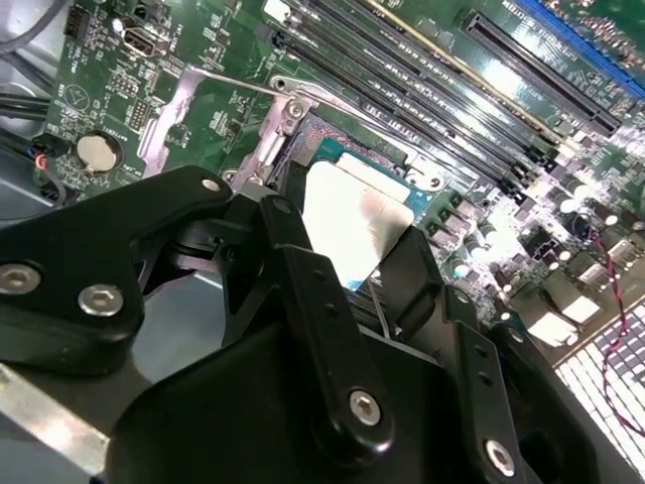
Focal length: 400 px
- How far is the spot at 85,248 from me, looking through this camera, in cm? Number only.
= 7.1
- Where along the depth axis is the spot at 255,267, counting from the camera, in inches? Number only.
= 4.4
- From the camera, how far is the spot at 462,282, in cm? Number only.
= 24.6
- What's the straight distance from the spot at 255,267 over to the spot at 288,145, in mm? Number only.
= 105
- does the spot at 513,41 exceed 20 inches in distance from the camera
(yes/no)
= no
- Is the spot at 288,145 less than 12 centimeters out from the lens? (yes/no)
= no
